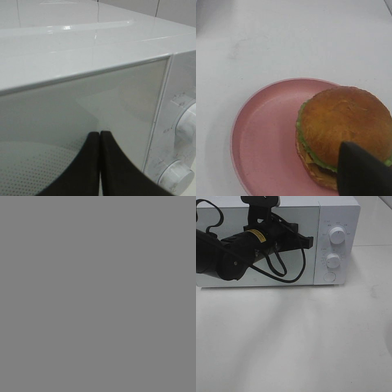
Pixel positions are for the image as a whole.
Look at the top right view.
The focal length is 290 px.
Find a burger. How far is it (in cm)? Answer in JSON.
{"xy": [346, 124], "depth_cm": 30.3}
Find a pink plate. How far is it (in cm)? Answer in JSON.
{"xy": [264, 156], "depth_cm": 37.7}
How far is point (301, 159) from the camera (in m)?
0.363
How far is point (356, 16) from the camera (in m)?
0.582
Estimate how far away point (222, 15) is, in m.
0.583
